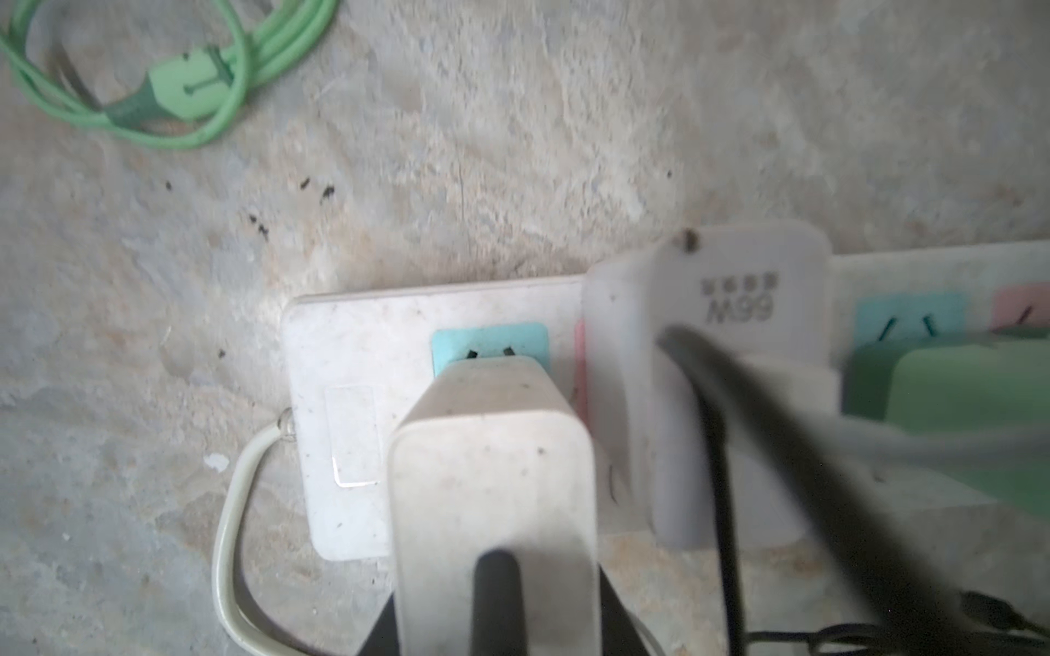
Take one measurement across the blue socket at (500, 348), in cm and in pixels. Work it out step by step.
Physical span ≈ 3.4 cm
Edges: (432, 351), (549, 346)
Span in the image = √((549 − 432)² + (351 − 346)²) = 117 px
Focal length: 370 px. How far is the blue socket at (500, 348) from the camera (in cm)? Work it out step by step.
Distance from the camera = focal length × physical span ÷ span in the image = 370 × 3.4 ÷ 117 = 10.8 cm
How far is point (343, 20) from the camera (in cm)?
12.3
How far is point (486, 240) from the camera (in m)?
0.13
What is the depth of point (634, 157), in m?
0.13
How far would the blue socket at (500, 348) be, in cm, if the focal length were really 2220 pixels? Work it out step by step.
Distance from the camera = focal length × physical span ÷ span in the image = 2220 × 3.4 ÷ 117 = 64.5 cm
